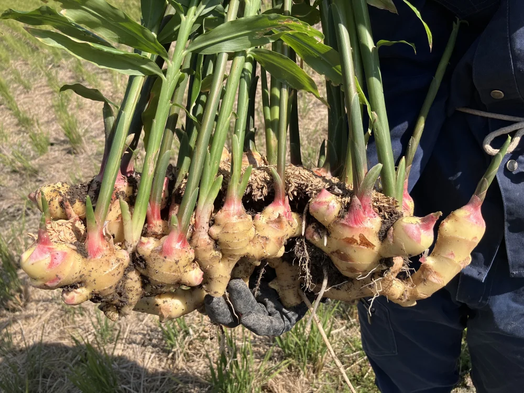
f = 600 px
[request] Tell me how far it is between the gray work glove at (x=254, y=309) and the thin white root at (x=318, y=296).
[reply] 3 in
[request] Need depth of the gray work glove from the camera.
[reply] 25 in
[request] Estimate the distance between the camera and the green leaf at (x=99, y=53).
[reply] 22 in
